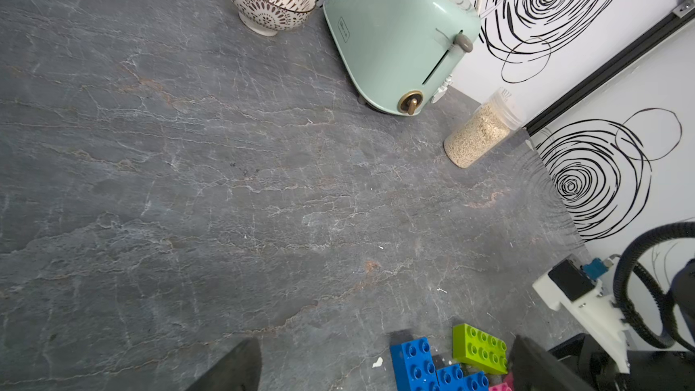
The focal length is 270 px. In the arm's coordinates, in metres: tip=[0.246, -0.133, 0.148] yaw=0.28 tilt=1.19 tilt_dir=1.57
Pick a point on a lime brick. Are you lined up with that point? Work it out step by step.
Lime brick: pixel (479, 350)
Spot straight below the gripper: (267, 379)
Offset right in the picture ≈ 0.205 m
Offset up in the picture ≈ 0.032 m
Picture right, in the arm's axes = (cos(yaw), sin(yaw)) = (cos(0.28), sin(0.28)) = (0.961, 0.276)
Picture up, in the arm's axes = (-sin(yaw), cos(yaw)) = (-0.276, 0.961)
Move = offset right × picture right + offset up × picture up = 0.205 × (0.961, 0.276) + 0.032 × (-0.276, 0.961) = (0.188, 0.087) m
Target = tip + move = (0.246, -0.133) + (0.188, 0.087) = (0.434, -0.046) m
Distance to move = √(0.188² + 0.087²) = 0.207 m
Lined up (within 0.02 m)? 0.207 ≥ 0.02, so no
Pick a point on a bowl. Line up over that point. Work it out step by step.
Bowl: pixel (283, 11)
Spot straight below the gripper: (267, 379)
Offset right in the picture ≈ -0.080 m, ignoring height (the point only appears right of the landing spot because of the viewpoint)
Offset up in the picture ≈ 0.327 m
Picture right, in the arm's axes = (cos(yaw), sin(yaw)) = (cos(0.28), sin(0.28)) = (0.961, 0.276)
Picture up, in the arm's axes = (-sin(yaw), cos(yaw)) = (-0.276, 0.961)
Move = offset right × picture right + offset up × picture up = -0.080 × (0.961, 0.276) + 0.327 × (-0.276, 0.961) = (-0.167, 0.292) m
Target = tip + move = (0.246, -0.133) + (-0.167, 0.292) = (0.079, 0.159) m
Distance to move = √((-0.167)² + 0.292²) = 0.336 m
Lined up already (within 0.02 m)? 0.336 ≥ 0.02, so no
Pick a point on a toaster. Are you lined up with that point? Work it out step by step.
Toaster: pixel (404, 27)
Spot straight below the gripper: (267, 379)
Offset right in the picture ≈ 0.044 m
Offset up in the picture ≈ 0.330 m
Picture right, in the arm's axes = (cos(yaw), sin(yaw)) = (cos(0.28), sin(0.28)) = (0.961, 0.276)
Picture up, in the arm's axes = (-sin(yaw), cos(yaw)) = (-0.276, 0.961)
Move = offset right × picture right + offset up × picture up = 0.044 × (0.961, 0.276) + 0.330 × (-0.276, 0.961) = (-0.049, 0.329) m
Target = tip + move = (0.246, -0.133) + (-0.049, 0.329) = (0.197, 0.196) m
Distance to move = √((-0.049)² + 0.329²) = 0.333 m
Lined up (within 0.02 m)? 0.333 ≥ 0.02, so no
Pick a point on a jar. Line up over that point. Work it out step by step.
Jar: pixel (495, 121)
Spot straight below the gripper: (267, 379)
Offset right in the picture ≈ 0.240 m
Offset up in the picture ≈ 0.324 m
Picture right, in the arm's axes = (cos(yaw), sin(yaw)) = (cos(0.28), sin(0.28)) = (0.961, 0.276)
Picture up, in the arm's axes = (-sin(yaw), cos(yaw)) = (-0.276, 0.961)
Move = offset right × picture right + offset up × picture up = 0.240 × (0.961, 0.276) + 0.324 × (-0.276, 0.961) = (0.141, 0.378) m
Target = tip + move = (0.246, -0.133) + (0.141, 0.378) = (0.387, 0.245) m
Distance to move = √(0.141² + 0.378²) = 0.403 m
Lined up already (within 0.02 m)? 0.403 ≥ 0.02, so no
